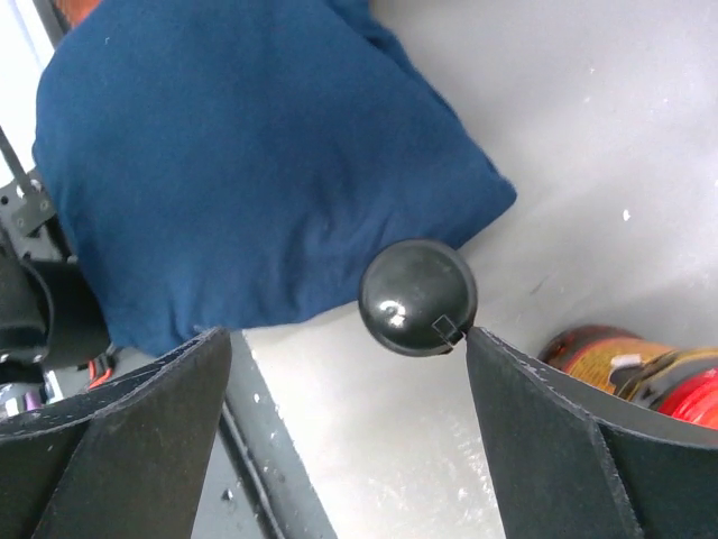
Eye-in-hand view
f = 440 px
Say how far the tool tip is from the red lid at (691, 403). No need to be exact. 10 cm
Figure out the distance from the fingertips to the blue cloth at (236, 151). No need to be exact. 11 cm
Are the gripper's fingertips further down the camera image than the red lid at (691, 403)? no
